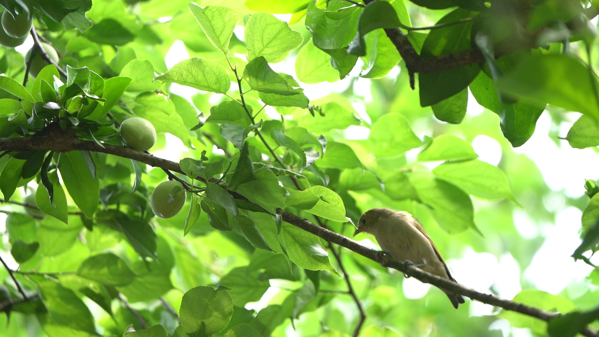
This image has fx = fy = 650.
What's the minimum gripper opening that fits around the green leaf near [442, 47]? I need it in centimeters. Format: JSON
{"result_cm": 3.8}
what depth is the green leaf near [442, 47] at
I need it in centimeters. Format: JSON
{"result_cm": 40.7}
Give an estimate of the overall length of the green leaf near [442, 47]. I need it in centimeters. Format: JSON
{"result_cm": 6.2}
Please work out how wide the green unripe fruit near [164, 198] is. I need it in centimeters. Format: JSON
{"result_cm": 2.6}
